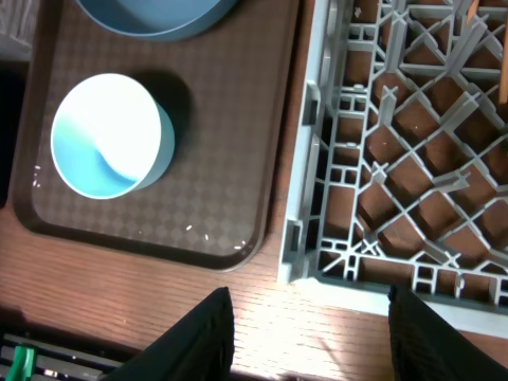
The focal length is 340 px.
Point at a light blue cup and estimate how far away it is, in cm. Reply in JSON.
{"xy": [112, 138], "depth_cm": 36.6}
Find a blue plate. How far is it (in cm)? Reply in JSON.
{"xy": [160, 20], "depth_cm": 36.7}
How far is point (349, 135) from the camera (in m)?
0.322
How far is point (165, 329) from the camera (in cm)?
35.5
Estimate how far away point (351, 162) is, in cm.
31.7
